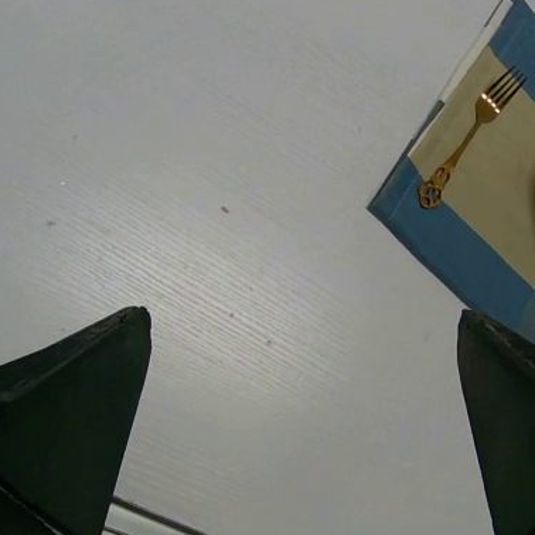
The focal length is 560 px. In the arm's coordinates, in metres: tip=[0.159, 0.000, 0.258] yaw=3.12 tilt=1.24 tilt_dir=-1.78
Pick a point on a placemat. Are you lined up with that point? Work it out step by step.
Placemat: at (490, 242)
Where the gripper would land if it went straight down: (130, 385)
Error right in the picture ≈ 0.313 m
Error up in the picture ≈ 0.145 m
Picture right, in the arm's axes = (cos(yaw), sin(yaw)) = (cos(3.12), sin(3.12)) = (-1.000, 0.022)
Picture up, in the arm's axes = (-sin(yaw), cos(yaw)) = (-0.022, -1.000)
Move = error right * picture right + error up * picture up = 0.313 * (-1.000, 0.022) + 0.145 * (-0.022, -1.000) = (-0.316, -0.138) m
Target = tip + move = (0.159, 0.000) + (-0.316, -0.138) = (-0.157, -0.138) m
Distance to move = sqrt((-0.316)^2 + (-0.138)^2) = 0.345 m
Lined up (within 0.02 m)? 0.345 >= 0.02, so no
